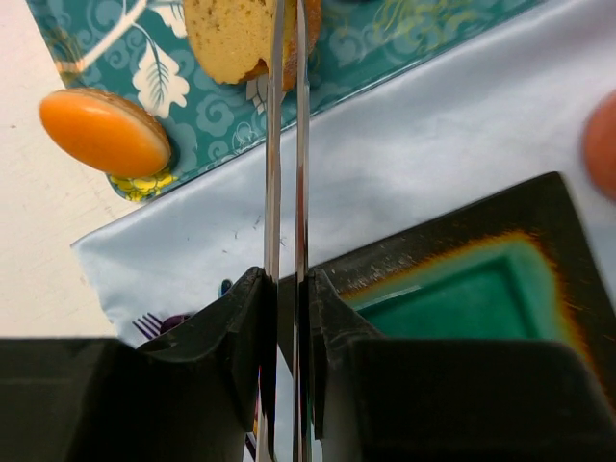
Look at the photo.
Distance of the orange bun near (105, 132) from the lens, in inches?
~9.5 in

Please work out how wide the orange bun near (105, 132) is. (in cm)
~5.2 cm

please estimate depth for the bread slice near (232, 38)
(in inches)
~9.2 in

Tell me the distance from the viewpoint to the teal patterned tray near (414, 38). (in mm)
~249 mm

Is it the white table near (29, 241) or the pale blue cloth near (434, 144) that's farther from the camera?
the white table

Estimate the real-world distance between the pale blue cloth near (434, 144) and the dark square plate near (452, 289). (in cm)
~9.8 cm

